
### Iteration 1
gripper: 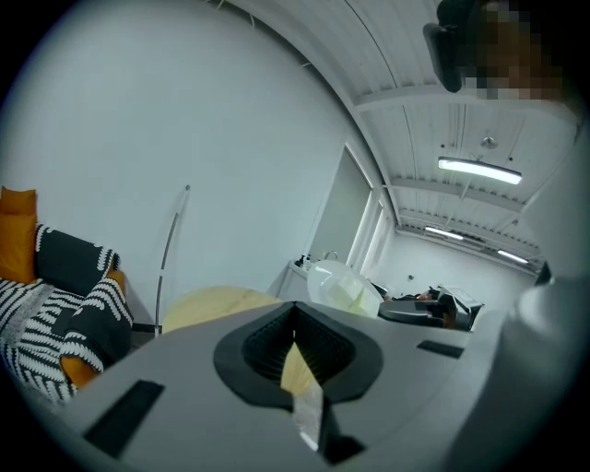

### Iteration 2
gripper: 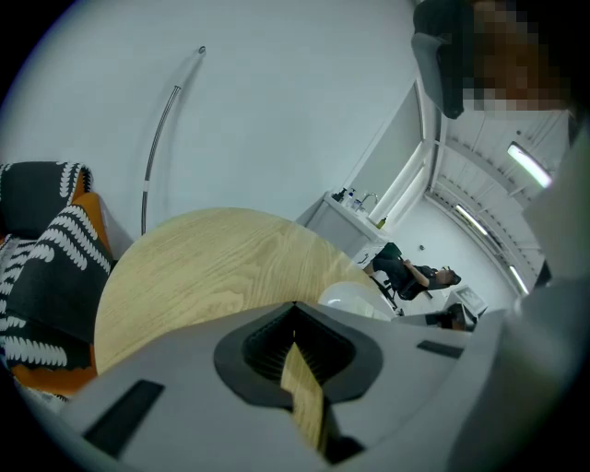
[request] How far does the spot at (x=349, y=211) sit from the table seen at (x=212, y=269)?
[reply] 869mm.
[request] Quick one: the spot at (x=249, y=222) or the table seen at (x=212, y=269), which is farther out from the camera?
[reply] The spot at (x=249, y=222).
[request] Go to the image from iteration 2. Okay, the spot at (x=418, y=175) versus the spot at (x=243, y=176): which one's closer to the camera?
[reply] The spot at (x=243, y=176).
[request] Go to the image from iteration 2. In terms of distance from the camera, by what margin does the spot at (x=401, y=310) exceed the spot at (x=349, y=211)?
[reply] 1071mm.
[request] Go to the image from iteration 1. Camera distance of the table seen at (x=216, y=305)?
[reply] 479mm.
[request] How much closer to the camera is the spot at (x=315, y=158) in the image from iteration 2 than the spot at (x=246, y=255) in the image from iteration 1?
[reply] 273mm.
